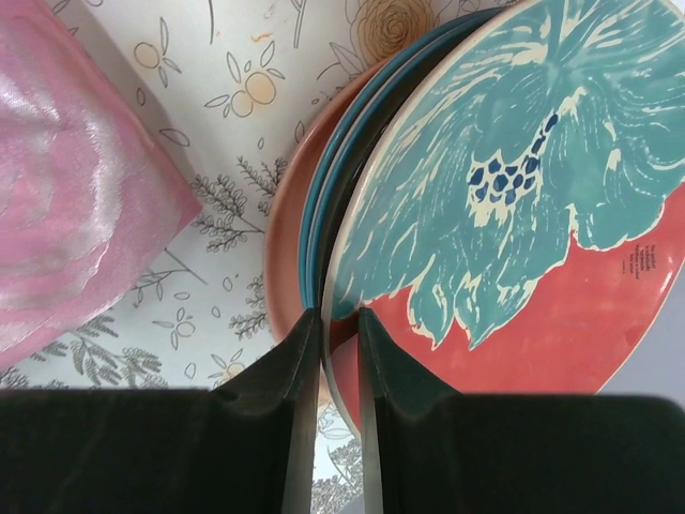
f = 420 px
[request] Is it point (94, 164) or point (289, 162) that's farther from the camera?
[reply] Point (289, 162).
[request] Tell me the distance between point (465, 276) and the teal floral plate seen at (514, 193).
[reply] 4 cm.
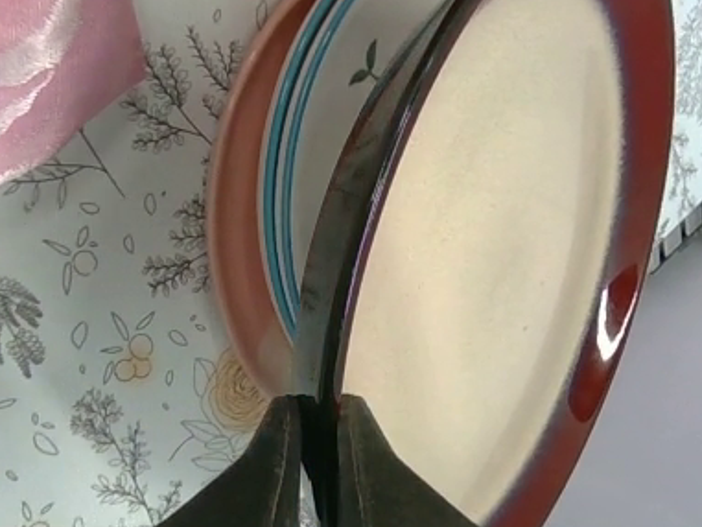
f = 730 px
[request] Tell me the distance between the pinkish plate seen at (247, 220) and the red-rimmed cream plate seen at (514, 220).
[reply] 9 cm.
